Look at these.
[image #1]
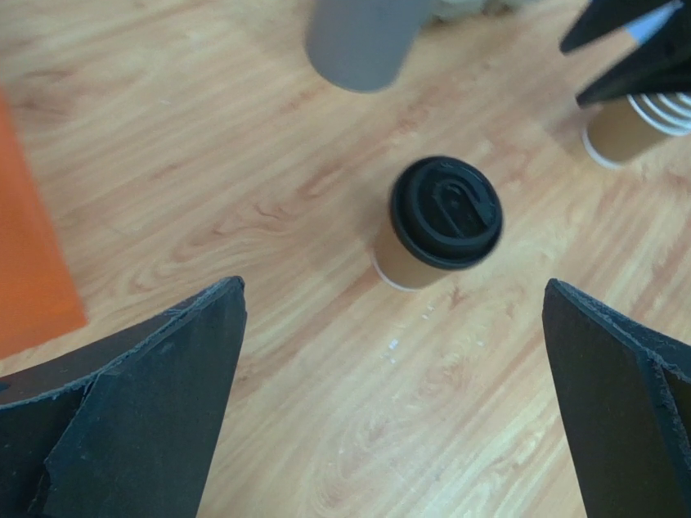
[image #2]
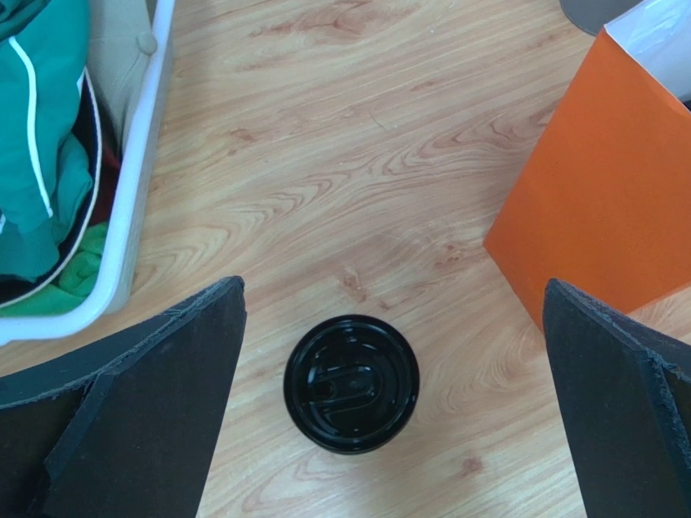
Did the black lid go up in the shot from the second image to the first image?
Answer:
Yes
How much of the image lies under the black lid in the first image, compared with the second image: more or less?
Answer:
More
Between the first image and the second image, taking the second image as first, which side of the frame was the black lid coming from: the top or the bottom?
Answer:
The bottom
